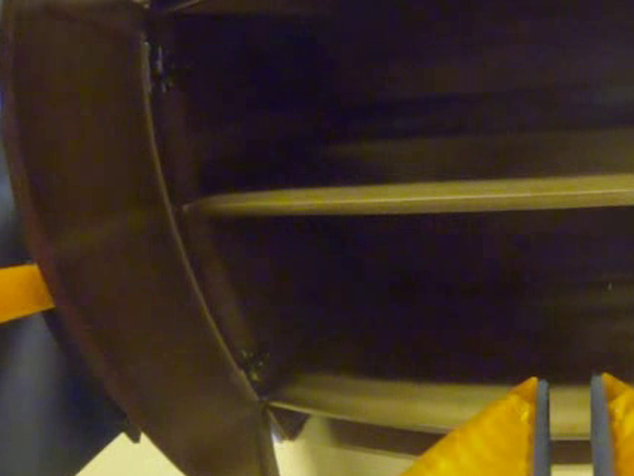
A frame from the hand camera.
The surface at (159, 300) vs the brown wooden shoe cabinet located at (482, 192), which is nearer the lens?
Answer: The brown wooden shoe cabinet located at (482, 192)
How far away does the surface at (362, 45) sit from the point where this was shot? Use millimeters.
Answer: Roughly 581 millimeters
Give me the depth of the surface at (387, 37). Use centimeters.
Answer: Roughly 55.5 centimeters
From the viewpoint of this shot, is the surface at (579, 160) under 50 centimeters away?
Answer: Yep
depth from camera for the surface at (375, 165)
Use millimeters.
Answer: Roughly 466 millimeters
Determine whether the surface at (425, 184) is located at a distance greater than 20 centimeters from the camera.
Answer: Yep
